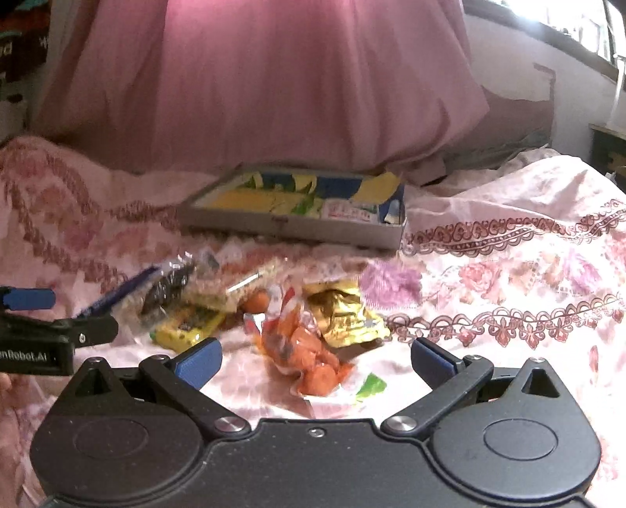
range the point at column 359, row 300 to the point at column 396, row 317 (cm):
4.5
range the point at column 398, row 169 to the point at column 164, row 396 (cm):
66.2
range the point at column 455, row 317 to the point at column 155, row 149 (cm):
88.9
closer one (the point at column 398, row 169, the point at column 455, row 317):
point at column 455, row 317
